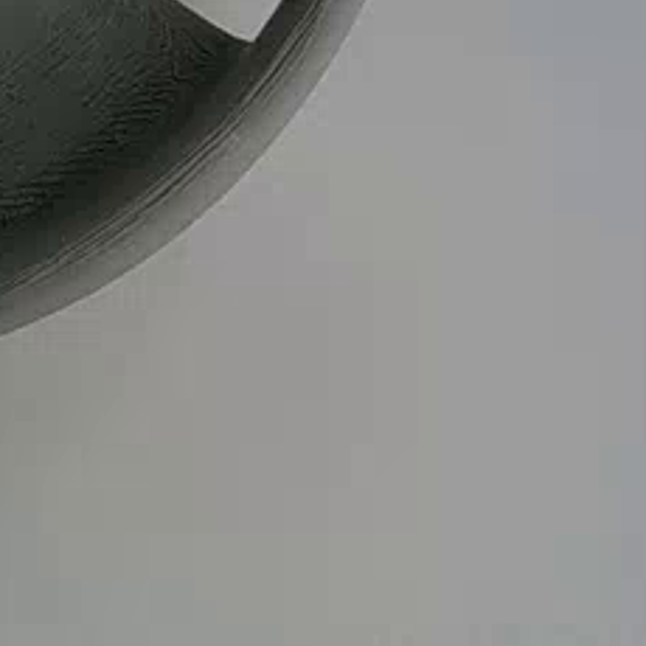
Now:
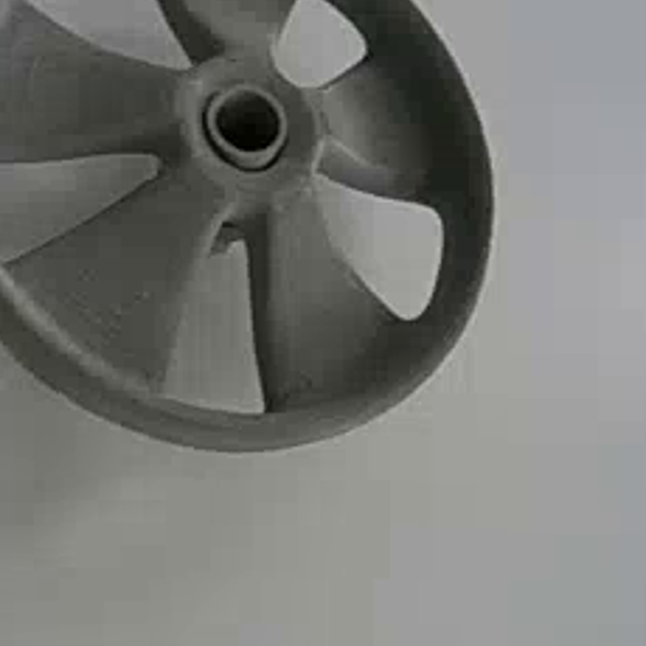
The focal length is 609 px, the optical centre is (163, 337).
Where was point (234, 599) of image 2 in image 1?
[13, 452]
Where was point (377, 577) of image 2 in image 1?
[230, 410]
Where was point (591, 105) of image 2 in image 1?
out of view
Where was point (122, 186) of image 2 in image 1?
out of view
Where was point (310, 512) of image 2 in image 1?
[122, 325]
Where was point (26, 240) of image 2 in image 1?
out of view
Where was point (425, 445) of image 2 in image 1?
[318, 204]
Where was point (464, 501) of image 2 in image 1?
[381, 289]
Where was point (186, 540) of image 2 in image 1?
out of view
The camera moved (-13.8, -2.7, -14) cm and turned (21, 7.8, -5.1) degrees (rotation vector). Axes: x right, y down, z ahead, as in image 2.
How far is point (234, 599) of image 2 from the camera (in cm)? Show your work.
Same point in image 1: (13, 452)
Lens distortion: small
With the camera's turn undone = (13, 452) rotated by (-21, -7.8, 5.1) degrees = (-134, 704)
Parallax in x = -134 - 234 = -368 px
Pixels from centre = -134 - 163 = -297 px
Depth = (focal length * move right - pixels from centre * move ahead) / parallax = (609 * (-13.8) - (-297) * (-14)) / (-368) = (-8404.2 - 4158) / (-368) = -12562.2 / (-368) = 34.1 cm
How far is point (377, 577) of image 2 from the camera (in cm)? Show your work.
Same point in image 1: (230, 410)
Lens distortion: small
With the camera's turn undone = (230, 410) rotated by (-21, -7.8, 5.1) degrees = (131, 660)
Parallax in x = 131 - 377 = -246 px
Pixels from centre = 131 - 163 = -32 px
Depth = (focal length * move right - pixels from centre * move ahead) / parallax = (609 * (-13.8) - (-32) * (-14)) / (-246) = (-8404.2 - 448) / (-246) = -8852.2 / (-246) = 36.0 cm
